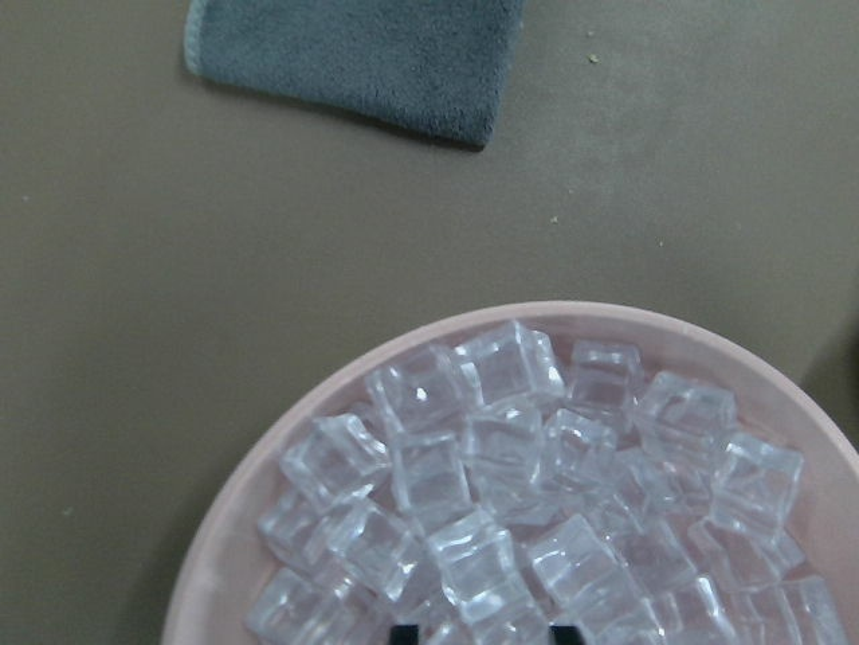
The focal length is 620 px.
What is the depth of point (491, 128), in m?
0.247
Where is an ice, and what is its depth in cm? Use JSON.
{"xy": [338, 464], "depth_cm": 18.0}
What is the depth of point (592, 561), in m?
0.194
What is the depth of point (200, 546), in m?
0.163
